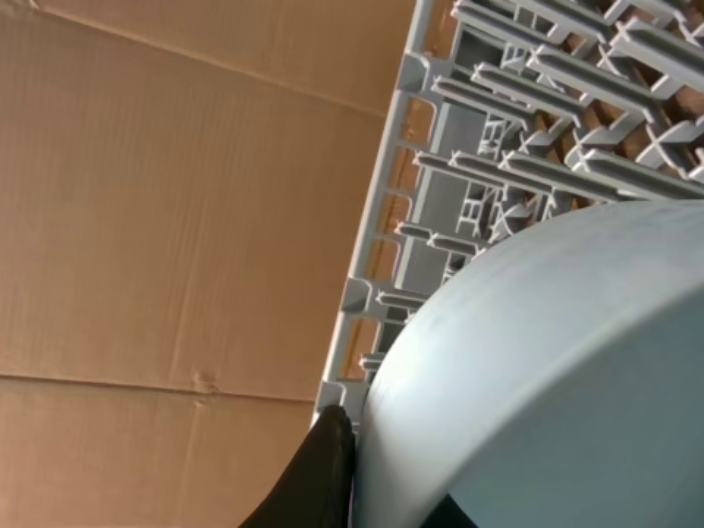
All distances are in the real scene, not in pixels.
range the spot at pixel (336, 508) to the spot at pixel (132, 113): 52.1 centimeters
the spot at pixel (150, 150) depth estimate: 50.5 centimeters
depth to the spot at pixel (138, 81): 48.7 centimeters
